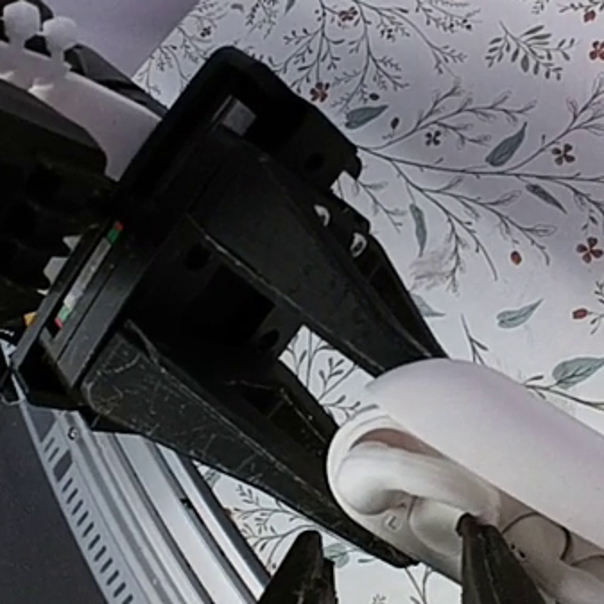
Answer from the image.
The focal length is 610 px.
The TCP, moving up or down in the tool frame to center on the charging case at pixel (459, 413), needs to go 25 mm up.
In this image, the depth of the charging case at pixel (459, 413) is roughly 90 mm.
